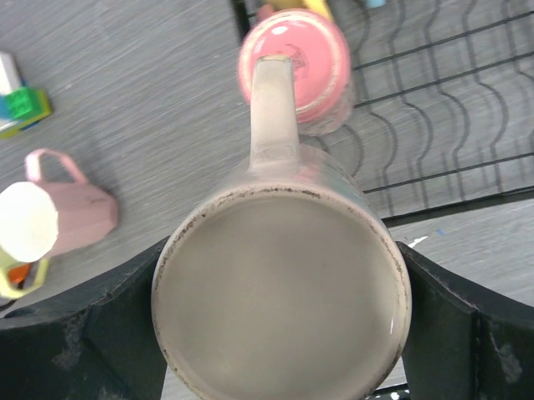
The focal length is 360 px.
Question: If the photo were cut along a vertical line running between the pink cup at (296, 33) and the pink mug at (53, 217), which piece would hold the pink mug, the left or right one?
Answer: Left.

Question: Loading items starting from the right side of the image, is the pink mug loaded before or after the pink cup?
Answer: After.

